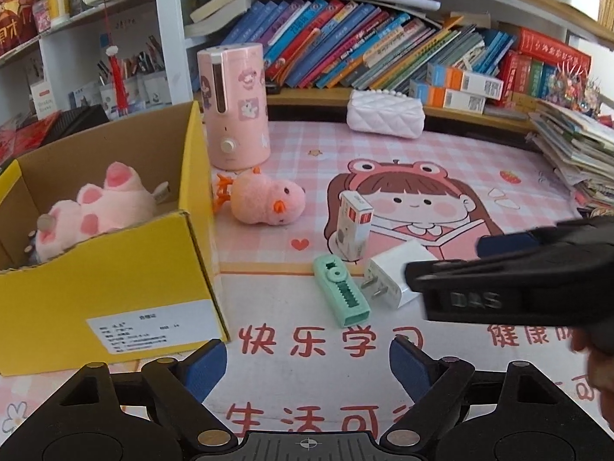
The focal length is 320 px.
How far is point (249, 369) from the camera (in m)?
0.211
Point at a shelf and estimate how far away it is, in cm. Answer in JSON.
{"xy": [316, 97], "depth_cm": 52.8}
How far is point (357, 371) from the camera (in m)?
0.210
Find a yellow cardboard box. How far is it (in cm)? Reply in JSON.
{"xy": [93, 296], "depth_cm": 15.7}
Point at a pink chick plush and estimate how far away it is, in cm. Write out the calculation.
Pixel: (266, 201)
Edges: (230, 195), (306, 200)
Apparent size = √((306 - 230)² + (200 - 195)²) = 76 px
Actual size ≈ 7.3 cm
Depth = focal length · actual size / apparent size = 320 · 7.3 / 76 = 30.7 cm
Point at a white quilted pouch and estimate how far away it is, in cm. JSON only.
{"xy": [387, 114], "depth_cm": 44.5}
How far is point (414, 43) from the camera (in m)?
0.481
